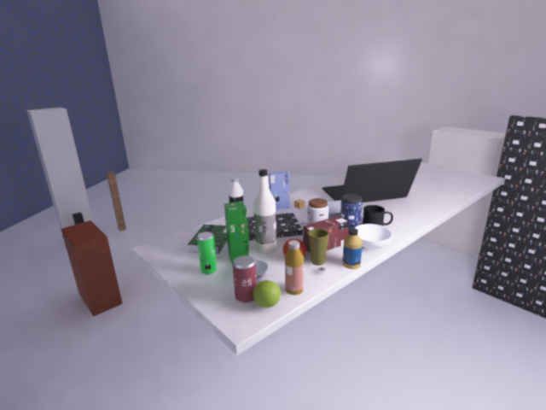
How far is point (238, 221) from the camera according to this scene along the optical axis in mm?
1170

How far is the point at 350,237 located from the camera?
1.15 meters

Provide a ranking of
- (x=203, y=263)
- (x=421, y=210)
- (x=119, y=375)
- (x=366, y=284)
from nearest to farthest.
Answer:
1. (x=203, y=263)
2. (x=421, y=210)
3. (x=119, y=375)
4. (x=366, y=284)

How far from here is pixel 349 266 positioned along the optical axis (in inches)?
46.06

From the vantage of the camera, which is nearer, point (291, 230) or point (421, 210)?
point (291, 230)

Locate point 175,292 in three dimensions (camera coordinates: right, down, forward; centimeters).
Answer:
(-30.3, 27.1, 110.1)

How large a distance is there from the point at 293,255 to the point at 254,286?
0.14 meters

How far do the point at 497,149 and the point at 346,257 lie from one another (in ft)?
6.08

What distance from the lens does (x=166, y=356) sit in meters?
1.87

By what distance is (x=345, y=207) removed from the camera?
1362 millimetres

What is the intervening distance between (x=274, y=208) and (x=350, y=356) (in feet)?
3.44

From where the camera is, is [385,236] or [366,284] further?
[366,284]

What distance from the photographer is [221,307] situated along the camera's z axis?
3.316 ft

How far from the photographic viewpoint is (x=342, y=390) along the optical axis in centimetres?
164.6

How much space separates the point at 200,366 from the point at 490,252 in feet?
5.99

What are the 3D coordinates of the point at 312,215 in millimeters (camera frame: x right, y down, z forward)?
(155, 42, 1387)

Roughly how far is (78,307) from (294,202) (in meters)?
1.61

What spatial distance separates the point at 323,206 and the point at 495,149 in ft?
5.55

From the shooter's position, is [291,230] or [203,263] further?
[291,230]

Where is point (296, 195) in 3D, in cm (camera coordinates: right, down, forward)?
(12.0, -5.0, 182.2)

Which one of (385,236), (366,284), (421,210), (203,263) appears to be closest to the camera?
(203,263)

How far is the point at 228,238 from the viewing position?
122.5 centimetres

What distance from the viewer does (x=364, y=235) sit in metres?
1.36
